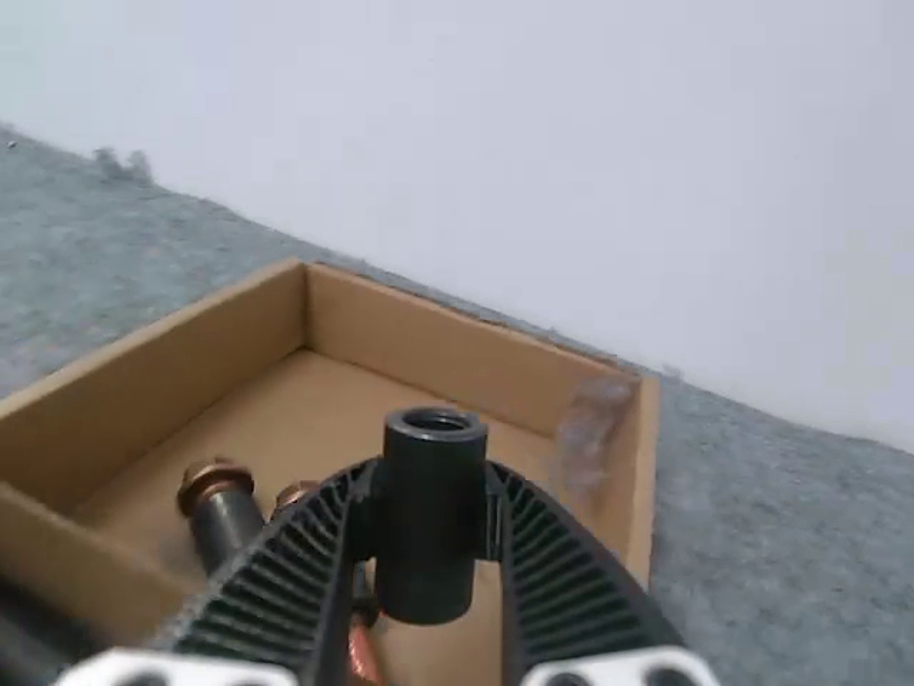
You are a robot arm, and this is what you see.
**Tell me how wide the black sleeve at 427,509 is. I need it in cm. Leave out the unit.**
1.9

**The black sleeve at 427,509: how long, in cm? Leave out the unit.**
3.7

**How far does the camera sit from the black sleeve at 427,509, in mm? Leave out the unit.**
108

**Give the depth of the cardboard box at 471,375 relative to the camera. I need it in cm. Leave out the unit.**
26.3

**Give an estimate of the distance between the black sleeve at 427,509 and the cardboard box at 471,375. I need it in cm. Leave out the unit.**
15.6

